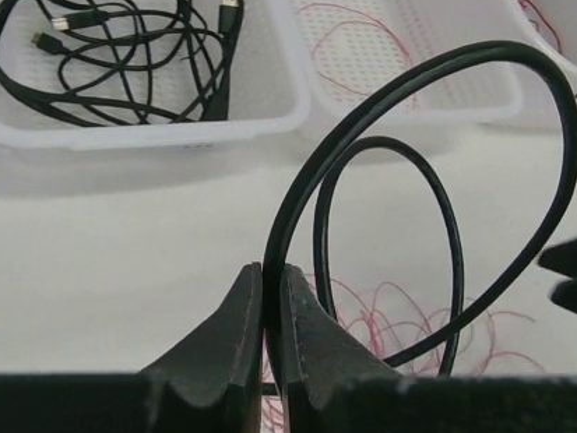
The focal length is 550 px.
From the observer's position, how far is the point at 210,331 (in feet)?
0.316

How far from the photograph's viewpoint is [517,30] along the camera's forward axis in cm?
58.6

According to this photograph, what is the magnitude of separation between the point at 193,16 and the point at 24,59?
0.183 meters

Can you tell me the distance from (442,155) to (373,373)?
61.9 centimetres

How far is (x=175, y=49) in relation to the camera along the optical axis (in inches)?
21.98

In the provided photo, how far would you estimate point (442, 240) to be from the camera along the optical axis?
0.609m

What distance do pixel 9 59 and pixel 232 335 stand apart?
1.618ft

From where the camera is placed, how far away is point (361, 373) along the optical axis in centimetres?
7.8

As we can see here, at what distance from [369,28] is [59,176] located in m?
0.437

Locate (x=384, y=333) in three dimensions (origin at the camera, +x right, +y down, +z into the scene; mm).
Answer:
(90, 113, 532)

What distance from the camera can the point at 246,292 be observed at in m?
0.120

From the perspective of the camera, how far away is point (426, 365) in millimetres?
532

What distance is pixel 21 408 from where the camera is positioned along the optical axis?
0.032m

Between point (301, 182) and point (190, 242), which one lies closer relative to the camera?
point (301, 182)

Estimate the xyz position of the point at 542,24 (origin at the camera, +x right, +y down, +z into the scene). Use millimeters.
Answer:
(392, -298, 857)

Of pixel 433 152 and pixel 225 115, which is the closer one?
pixel 225 115

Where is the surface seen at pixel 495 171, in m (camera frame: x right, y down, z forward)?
(0.255, -0.056, 0.690)

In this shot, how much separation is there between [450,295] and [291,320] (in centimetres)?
51.1

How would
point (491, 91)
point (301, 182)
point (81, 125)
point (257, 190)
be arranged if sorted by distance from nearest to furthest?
point (301, 182)
point (81, 125)
point (257, 190)
point (491, 91)

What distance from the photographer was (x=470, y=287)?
1.956ft

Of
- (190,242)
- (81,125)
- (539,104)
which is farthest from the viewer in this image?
(539,104)

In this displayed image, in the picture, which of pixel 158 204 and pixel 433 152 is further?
pixel 433 152

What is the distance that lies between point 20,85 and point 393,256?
379 millimetres
